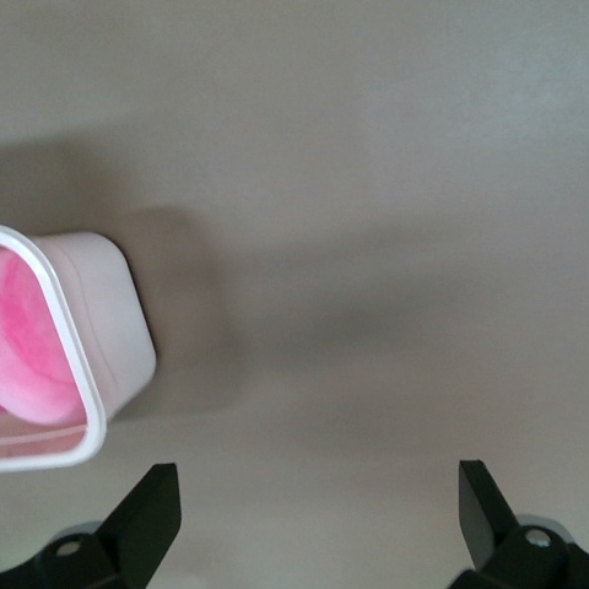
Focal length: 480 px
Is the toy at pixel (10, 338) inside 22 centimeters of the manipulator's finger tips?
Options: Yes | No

No

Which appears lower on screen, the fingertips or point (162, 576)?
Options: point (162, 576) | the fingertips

point (162, 576)

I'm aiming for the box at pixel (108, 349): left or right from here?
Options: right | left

left

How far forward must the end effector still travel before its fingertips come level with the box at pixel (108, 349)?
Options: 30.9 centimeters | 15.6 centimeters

30.9 centimeters

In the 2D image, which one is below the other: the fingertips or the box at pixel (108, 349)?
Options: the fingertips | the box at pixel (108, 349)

the fingertips

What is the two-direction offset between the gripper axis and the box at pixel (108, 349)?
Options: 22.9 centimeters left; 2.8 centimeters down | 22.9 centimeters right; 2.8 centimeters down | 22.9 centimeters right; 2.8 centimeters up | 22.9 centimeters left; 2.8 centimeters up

22.9 centimeters left; 2.8 centimeters down

